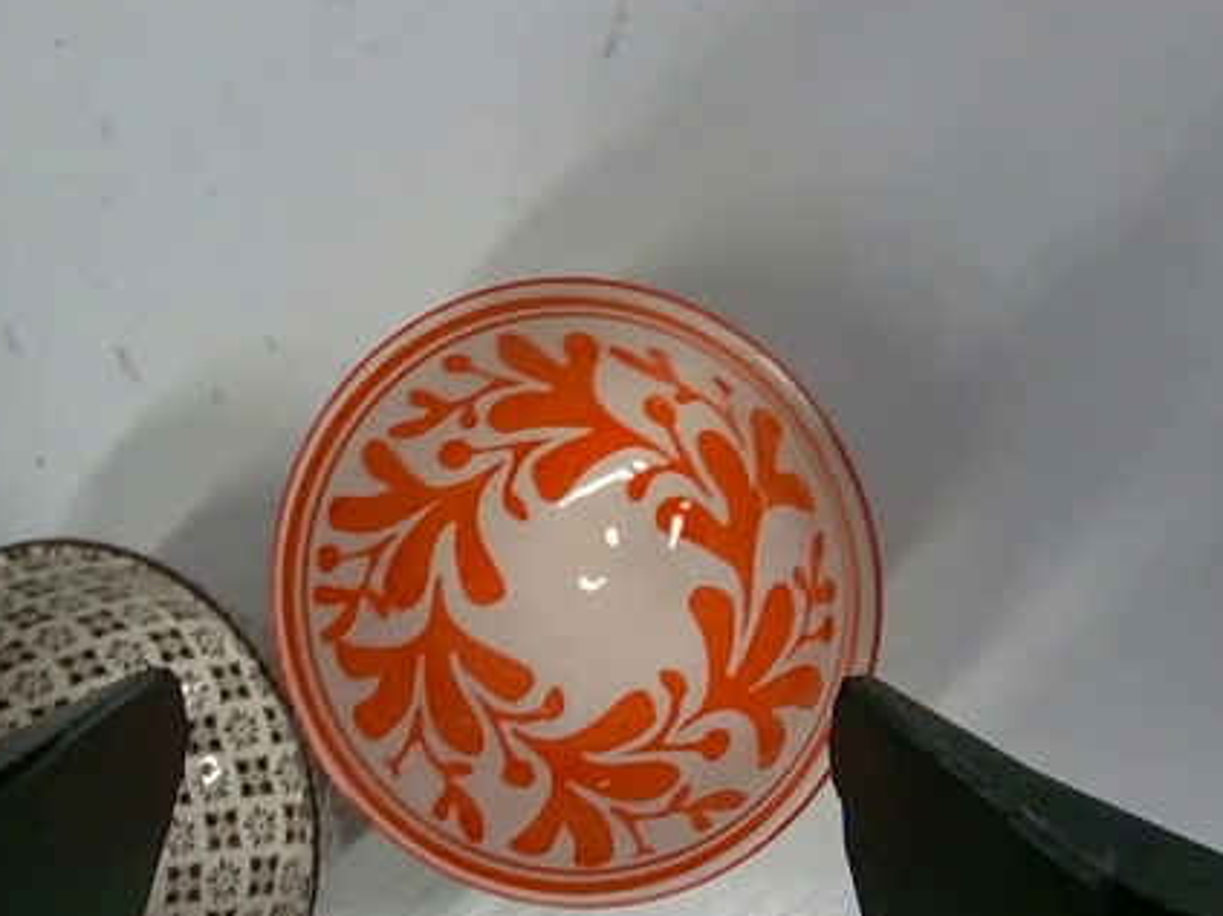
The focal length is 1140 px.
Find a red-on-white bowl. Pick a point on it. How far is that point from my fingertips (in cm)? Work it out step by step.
Where the fingertips would meet: at (500, 700), depth ≈ 14.9 cm
Red-on-white bowl: at (579, 611), depth ≈ 26.2 cm
Forward = object depth - fingertip depth = 26.2 - 14.9 = 11.3 cm
Right of the fingertips ≈ 1.4 cm
Down from the fingertips ≈ -0.6 cm
Distance = √(forward² + right² + down²) = √(11.3² + 1.4² + (-0.6)²) = 11.4 cm
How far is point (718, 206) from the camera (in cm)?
25.4
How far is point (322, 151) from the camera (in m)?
0.28
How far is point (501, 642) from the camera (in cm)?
25.8
